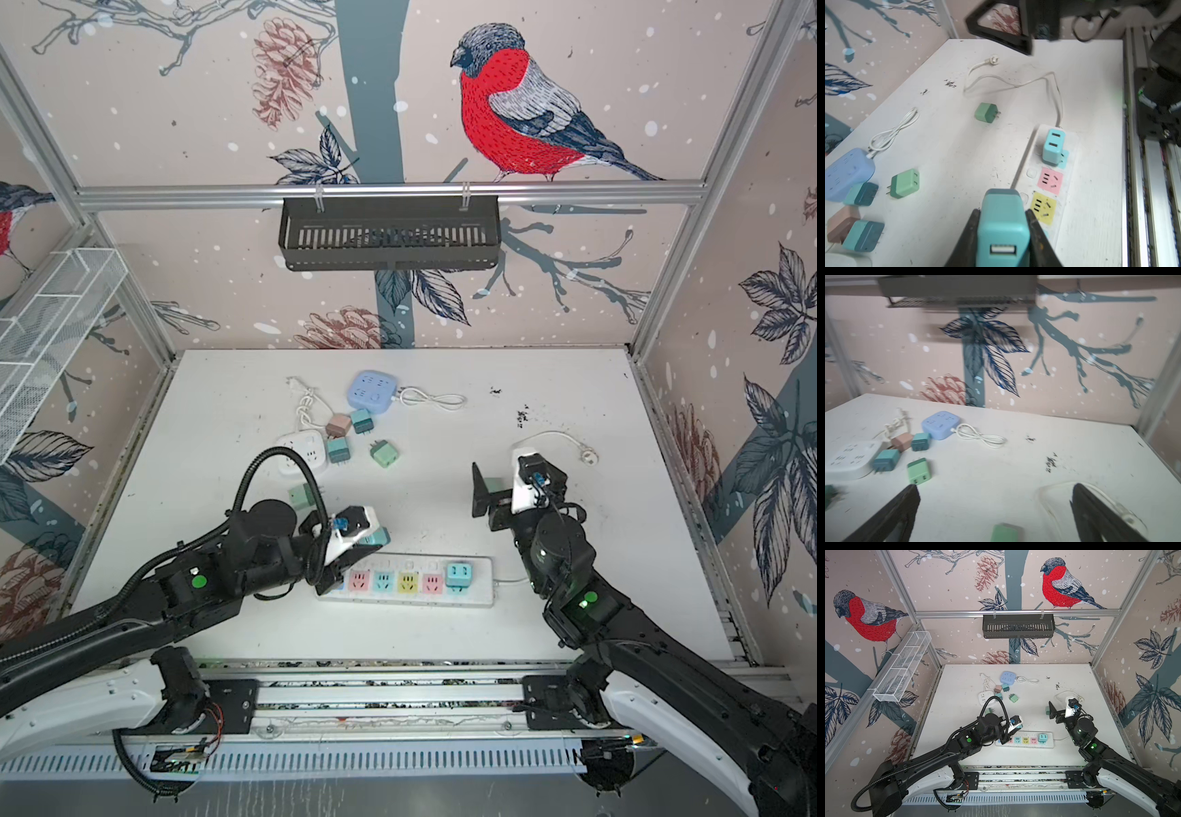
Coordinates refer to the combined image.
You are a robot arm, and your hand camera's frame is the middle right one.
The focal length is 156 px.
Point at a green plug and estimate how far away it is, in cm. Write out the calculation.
Pixel: (1004, 533)
Edges: (992, 533), (1017, 533)
Size in the image = 1017 - 992 = 25 px
True size ~ 4.0 cm
Depth = focal length * true size / size in the image = 156 * 4.0 / 25 = 25.0 cm
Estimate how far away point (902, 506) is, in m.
0.077
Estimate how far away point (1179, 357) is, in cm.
42.7
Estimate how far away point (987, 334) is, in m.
0.547
